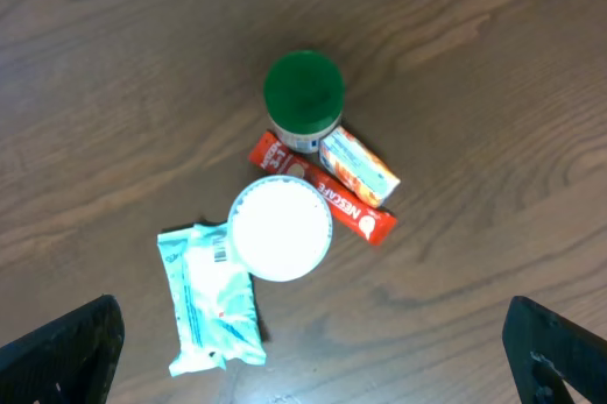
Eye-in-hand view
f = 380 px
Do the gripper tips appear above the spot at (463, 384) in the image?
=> yes
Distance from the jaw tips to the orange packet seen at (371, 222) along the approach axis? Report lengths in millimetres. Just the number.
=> 238
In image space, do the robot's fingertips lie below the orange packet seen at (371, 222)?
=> yes
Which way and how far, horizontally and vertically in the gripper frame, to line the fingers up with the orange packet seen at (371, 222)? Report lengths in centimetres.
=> 5.6 to the right, 10.1 down
